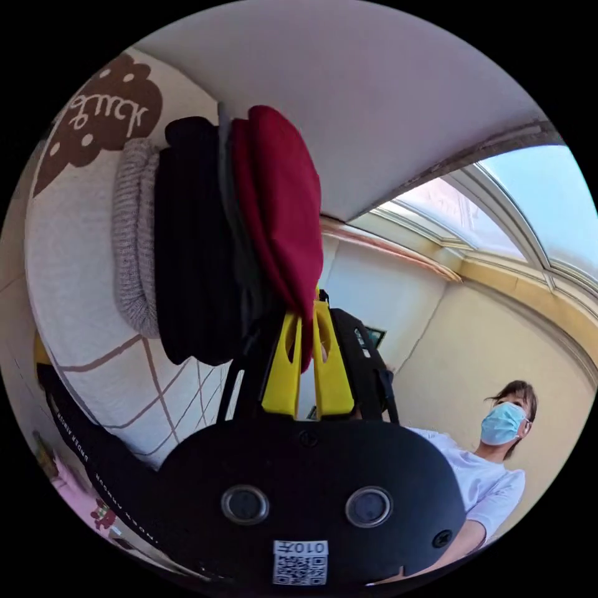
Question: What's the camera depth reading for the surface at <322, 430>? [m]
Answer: The surface at <322, 430> sits about 0.049 m away.

